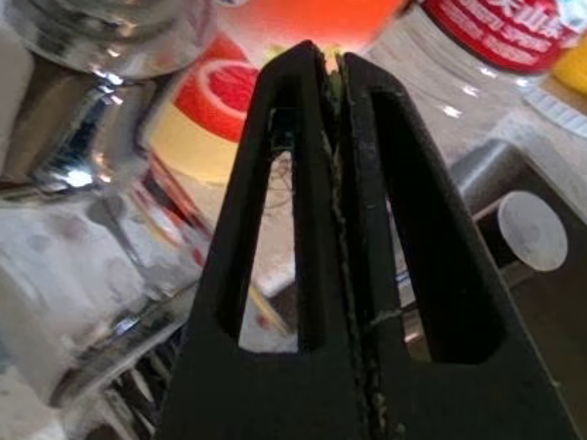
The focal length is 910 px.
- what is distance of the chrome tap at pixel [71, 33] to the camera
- 14 centimeters.
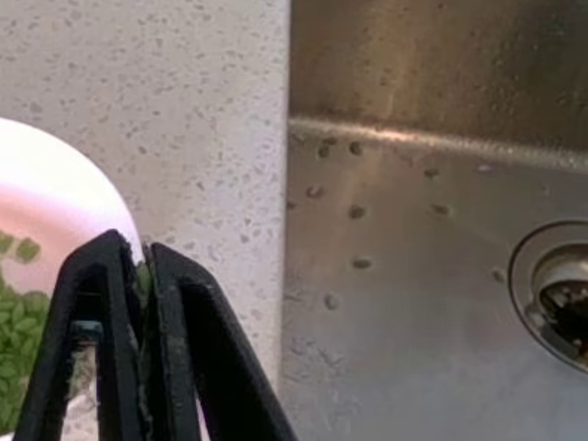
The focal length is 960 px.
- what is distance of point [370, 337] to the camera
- 56 centimeters.
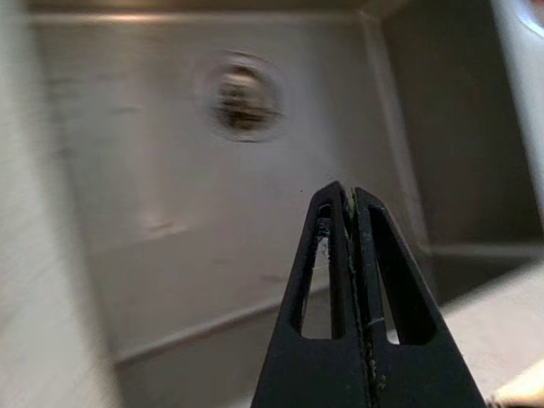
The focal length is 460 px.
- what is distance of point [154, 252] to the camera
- 50 centimeters.
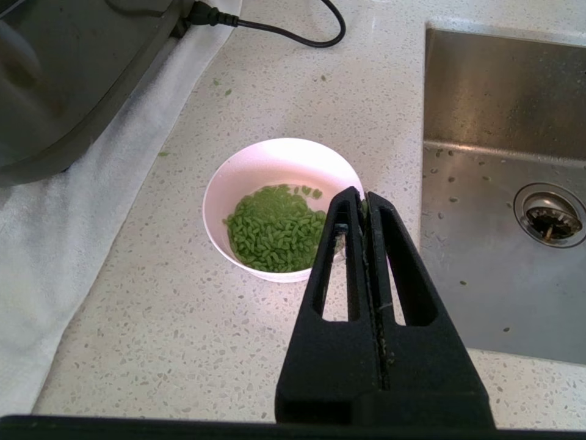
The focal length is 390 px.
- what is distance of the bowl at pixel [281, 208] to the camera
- 32 centimeters.
